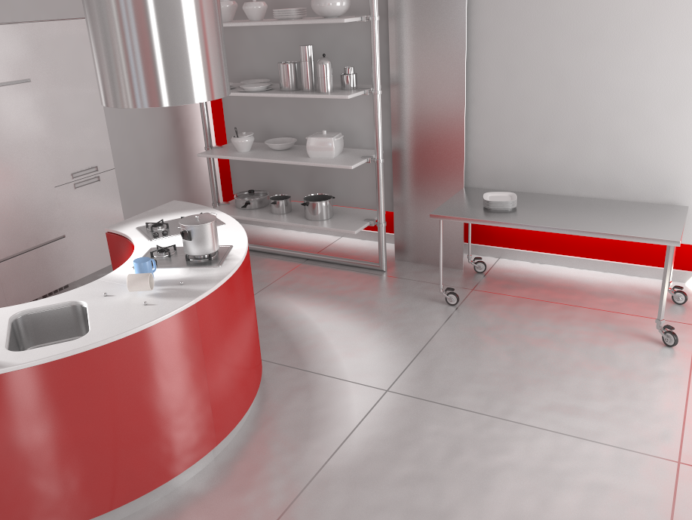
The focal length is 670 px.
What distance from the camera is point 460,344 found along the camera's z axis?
4.24m

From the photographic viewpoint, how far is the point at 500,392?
12.2 ft

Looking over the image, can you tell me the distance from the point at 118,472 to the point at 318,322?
6.59 ft

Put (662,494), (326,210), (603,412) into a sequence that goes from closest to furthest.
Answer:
(662,494) → (603,412) → (326,210)

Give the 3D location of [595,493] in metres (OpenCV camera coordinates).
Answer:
(1.10, 1.03, 2.94)

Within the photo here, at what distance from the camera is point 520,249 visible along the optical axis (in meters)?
5.46

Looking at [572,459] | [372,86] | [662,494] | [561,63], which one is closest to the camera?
[662,494]

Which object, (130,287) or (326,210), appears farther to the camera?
(326,210)

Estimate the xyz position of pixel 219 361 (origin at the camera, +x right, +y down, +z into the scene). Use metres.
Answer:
(-0.60, 0.49, 3.19)

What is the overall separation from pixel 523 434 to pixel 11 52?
413 centimetres

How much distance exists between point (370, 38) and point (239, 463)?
3.35 metres

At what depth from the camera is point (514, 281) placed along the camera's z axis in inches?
201

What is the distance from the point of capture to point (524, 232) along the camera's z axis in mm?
5393

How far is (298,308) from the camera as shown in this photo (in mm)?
4862

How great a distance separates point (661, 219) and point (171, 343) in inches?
122

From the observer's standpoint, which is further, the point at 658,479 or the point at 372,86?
the point at 372,86

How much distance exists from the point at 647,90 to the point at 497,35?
1068mm

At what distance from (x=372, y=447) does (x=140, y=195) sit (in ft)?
11.5

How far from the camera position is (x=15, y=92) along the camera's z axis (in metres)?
4.67

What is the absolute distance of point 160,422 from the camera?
9.58ft

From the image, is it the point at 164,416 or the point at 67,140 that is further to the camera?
the point at 67,140

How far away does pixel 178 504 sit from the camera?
3.02 meters

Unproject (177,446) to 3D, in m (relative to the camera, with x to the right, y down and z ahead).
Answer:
(-0.76, 0.84, 3.02)
